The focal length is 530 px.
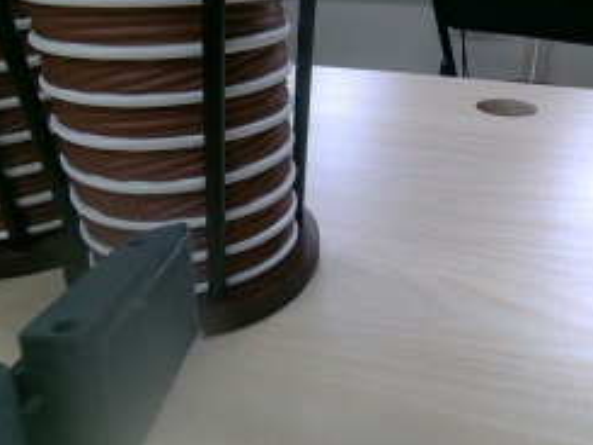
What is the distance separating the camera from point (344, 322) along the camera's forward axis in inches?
7.98

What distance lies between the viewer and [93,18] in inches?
6.09

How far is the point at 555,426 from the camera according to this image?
0.154 m

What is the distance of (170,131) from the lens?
6.67 inches

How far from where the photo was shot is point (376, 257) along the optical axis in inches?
9.46

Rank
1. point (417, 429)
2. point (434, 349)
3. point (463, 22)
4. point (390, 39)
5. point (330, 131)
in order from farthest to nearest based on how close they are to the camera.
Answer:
point (390, 39)
point (463, 22)
point (330, 131)
point (434, 349)
point (417, 429)

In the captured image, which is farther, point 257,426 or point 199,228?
point 199,228

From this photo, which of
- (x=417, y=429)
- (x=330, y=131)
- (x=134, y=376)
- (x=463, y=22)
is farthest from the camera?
(x=463, y=22)

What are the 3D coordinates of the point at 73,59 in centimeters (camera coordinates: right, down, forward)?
(-6.6, -4.9, 16.4)

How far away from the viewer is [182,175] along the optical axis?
0.581 feet

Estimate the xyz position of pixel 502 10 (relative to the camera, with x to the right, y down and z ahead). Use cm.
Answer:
(38.1, -39.3, 93.5)

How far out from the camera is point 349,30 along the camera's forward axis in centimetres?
159.5

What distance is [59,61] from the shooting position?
6.60 inches

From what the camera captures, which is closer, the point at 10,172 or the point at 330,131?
the point at 10,172

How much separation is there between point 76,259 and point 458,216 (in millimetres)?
182

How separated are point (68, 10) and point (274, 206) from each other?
92 mm

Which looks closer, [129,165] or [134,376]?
[134,376]

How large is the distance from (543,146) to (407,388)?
0.246m

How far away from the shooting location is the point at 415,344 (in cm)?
19.0

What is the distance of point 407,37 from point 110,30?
4.909 feet

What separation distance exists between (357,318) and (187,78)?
107 millimetres

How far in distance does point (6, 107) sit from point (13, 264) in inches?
2.65

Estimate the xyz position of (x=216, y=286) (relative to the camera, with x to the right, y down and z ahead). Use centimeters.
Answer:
(-2.8, 2.3, 19.5)
